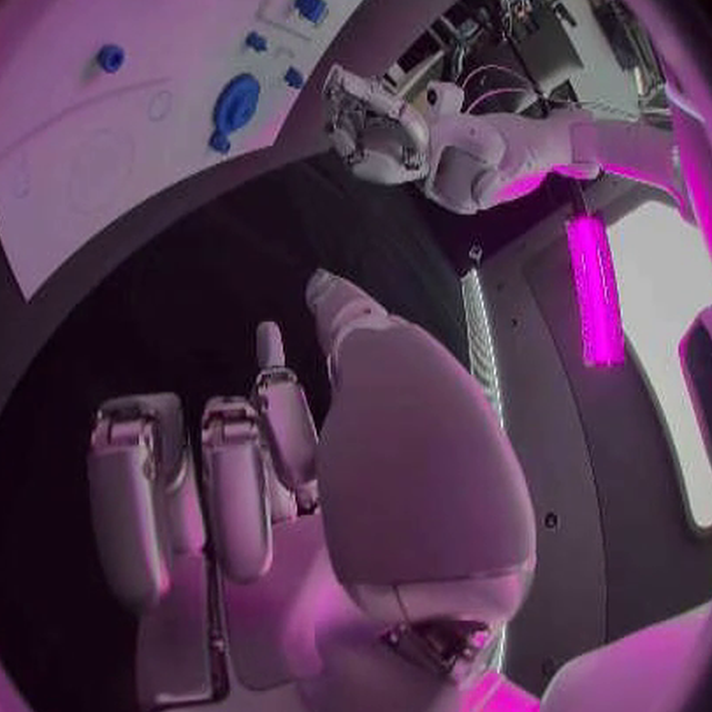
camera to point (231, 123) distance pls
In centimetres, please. 19.2 centimeters
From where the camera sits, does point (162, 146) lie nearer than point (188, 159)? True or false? True
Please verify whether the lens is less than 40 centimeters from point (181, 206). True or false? True
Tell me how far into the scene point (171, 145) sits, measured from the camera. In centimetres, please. 15.1 centimeters
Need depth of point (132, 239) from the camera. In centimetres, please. 18.8 centimeters
